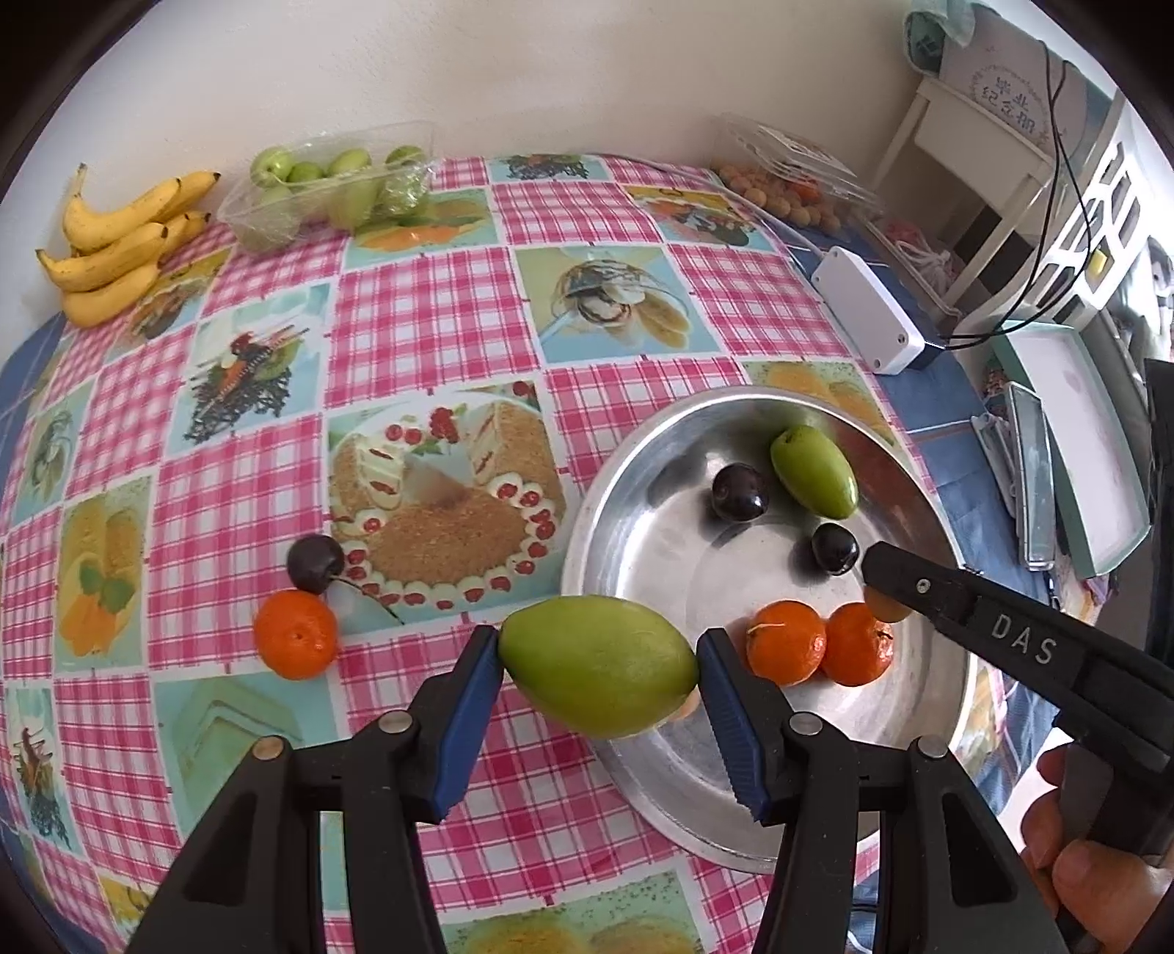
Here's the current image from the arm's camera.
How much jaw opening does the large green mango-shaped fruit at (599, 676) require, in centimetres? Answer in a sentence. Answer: The real-world width of the large green mango-shaped fruit at (599, 676) is close to 4.9 centimetres.
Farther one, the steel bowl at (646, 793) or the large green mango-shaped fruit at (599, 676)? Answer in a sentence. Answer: Between the steel bowl at (646, 793) and the large green mango-shaped fruit at (599, 676), the greater distance from the camera belongs to the steel bowl.
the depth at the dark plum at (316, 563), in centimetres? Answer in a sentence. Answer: The dark plum at (316, 563) is at a depth of 15.9 centimetres.
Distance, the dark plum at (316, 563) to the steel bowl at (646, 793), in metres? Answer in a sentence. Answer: The 3D distance between the dark plum at (316, 563) and the steel bowl at (646, 793) comes to 0.154 metres.
